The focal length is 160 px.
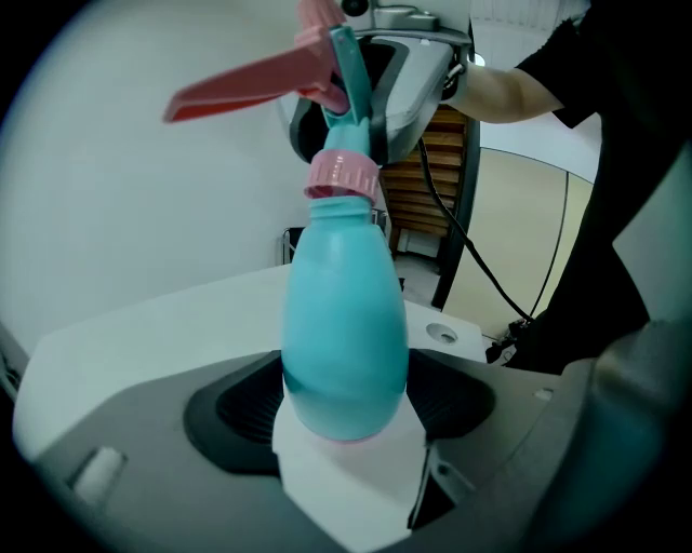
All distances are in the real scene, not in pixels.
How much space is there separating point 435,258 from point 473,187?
2.585 meters

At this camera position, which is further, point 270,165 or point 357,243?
point 270,165

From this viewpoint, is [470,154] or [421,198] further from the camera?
[421,198]

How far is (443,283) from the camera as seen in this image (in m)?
1.800

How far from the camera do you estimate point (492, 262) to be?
1.231m

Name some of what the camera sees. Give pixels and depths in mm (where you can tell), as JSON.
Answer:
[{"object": "teal spray bottle", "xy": [345, 325], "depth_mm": 56}, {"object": "pink collar", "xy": [345, 177]}]

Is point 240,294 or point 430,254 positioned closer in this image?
point 240,294

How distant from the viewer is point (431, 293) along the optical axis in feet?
7.515

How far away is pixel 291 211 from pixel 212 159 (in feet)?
2.278

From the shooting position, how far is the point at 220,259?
89.3 centimetres

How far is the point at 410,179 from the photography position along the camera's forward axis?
7.285 ft

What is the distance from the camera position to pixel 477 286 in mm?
1338

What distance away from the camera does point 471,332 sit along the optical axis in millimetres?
300

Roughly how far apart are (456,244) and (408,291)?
938mm

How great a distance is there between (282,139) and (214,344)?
1.365m

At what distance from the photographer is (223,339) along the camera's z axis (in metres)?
0.196

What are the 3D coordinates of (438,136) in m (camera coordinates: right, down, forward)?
(1.066, -1.586, 1.426)

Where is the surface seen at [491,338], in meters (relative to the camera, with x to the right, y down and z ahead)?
(1.540, 0.712, 1.334)
